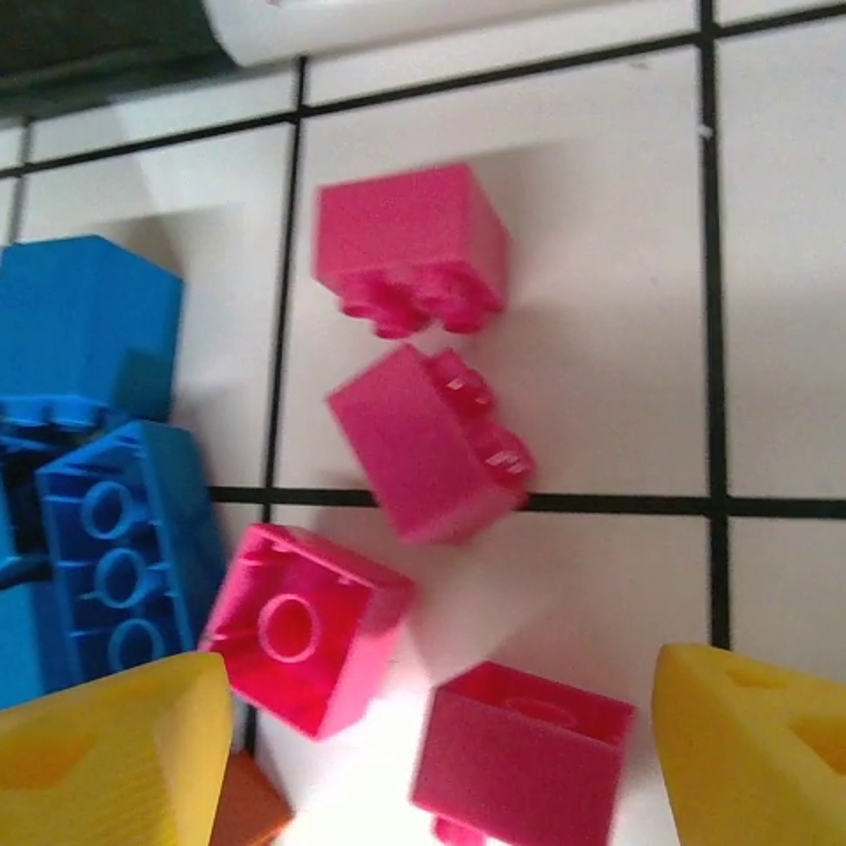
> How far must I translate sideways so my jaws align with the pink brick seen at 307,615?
Left: 25 millimeters
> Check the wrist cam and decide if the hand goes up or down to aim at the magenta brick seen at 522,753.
Down
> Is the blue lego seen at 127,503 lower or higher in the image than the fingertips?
Higher
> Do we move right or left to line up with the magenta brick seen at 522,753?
Right
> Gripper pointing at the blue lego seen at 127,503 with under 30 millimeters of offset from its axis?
No
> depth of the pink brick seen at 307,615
Around 138 millimeters
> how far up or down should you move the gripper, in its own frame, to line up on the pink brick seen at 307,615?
Down: 22 millimeters
